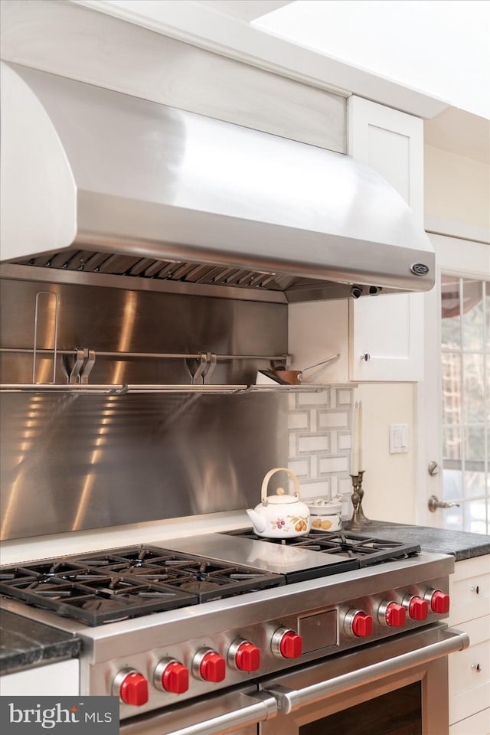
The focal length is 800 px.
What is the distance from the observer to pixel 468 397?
369cm

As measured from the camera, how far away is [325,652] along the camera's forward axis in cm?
199

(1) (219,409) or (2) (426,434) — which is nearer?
(1) (219,409)

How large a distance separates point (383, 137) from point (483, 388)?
1516 millimetres

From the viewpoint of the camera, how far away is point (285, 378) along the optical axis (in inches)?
103

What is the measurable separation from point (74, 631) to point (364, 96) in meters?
1.92

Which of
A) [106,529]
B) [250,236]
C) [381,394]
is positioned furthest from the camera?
[381,394]

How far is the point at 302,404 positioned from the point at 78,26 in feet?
4.77

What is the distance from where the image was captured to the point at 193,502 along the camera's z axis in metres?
2.54

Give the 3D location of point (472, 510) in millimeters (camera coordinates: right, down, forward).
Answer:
(1057, 663, 3705)

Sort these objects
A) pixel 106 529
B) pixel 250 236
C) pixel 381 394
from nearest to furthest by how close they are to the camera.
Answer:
1. pixel 250 236
2. pixel 106 529
3. pixel 381 394

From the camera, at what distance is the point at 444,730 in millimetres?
2385

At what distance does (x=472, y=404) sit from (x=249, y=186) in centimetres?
213

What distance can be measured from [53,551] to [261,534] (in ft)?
2.09

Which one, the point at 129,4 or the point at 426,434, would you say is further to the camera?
the point at 426,434

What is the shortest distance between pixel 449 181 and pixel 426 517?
150 centimetres

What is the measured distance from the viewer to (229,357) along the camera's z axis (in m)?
2.63

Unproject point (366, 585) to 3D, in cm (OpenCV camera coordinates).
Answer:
(32, 57, 209)

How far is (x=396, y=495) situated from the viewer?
131 inches

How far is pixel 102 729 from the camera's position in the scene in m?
1.55

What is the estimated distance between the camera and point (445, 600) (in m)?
2.31

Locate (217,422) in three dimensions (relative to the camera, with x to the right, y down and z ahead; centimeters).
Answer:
(-9, 18, 261)

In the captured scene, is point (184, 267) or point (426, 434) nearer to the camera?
point (184, 267)
